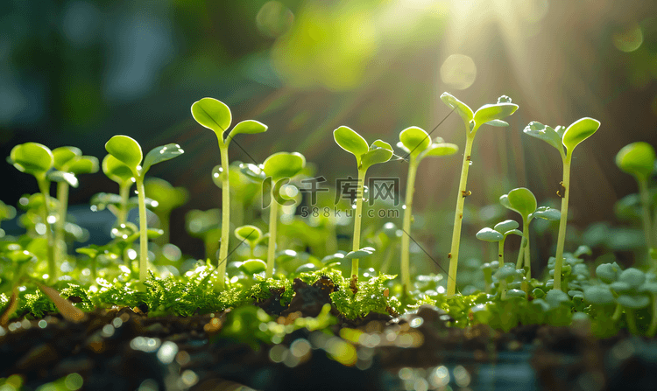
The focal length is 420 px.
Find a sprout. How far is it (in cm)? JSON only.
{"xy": [470, 133], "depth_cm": 10.9}
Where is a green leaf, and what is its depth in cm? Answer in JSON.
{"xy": [493, 112], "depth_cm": 9.9}
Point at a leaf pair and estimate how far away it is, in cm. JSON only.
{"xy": [222, 120], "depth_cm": 11.0}
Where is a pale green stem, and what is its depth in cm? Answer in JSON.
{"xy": [459, 216], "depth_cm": 11.1}
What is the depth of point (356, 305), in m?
0.101
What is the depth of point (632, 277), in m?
0.081
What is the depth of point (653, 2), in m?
0.151
